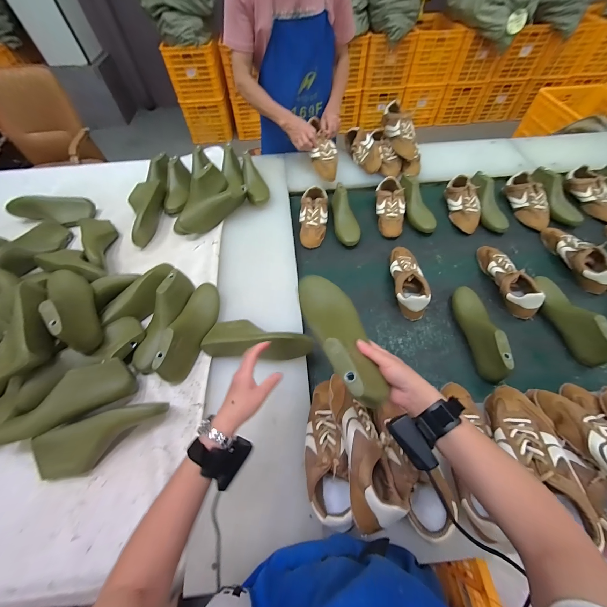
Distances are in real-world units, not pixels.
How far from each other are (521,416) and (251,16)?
1315 mm

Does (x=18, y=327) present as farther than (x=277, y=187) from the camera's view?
No

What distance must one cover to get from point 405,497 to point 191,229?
0.896 meters

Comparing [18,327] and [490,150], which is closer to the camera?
[18,327]

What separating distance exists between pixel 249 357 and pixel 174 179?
866 mm

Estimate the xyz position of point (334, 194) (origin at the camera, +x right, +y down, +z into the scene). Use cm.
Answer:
(11.6, -41.4, 98.2)

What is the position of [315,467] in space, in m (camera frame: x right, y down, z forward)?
(0.021, 0.292, 0.462)

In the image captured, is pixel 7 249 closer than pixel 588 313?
No

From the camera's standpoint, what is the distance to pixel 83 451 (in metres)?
0.507

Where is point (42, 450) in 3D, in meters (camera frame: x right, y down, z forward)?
(-0.505, 0.284, 0.503)

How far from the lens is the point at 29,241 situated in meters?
0.785

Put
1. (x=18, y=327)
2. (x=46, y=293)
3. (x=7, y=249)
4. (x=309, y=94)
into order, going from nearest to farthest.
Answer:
(x=18, y=327), (x=46, y=293), (x=7, y=249), (x=309, y=94)

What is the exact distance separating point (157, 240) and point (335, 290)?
0.701 meters

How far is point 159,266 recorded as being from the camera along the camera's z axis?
0.702m

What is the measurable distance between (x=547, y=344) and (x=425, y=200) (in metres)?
0.665

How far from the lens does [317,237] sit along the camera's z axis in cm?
88.6

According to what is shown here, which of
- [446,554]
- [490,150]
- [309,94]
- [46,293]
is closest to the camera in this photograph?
[446,554]

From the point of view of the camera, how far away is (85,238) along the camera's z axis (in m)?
0.773

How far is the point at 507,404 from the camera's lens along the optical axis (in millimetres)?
497

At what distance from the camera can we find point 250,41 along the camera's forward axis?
89.5cm

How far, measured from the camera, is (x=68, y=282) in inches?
25.26

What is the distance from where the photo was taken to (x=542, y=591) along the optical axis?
249 millimetres

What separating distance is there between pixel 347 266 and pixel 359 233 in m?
0.130
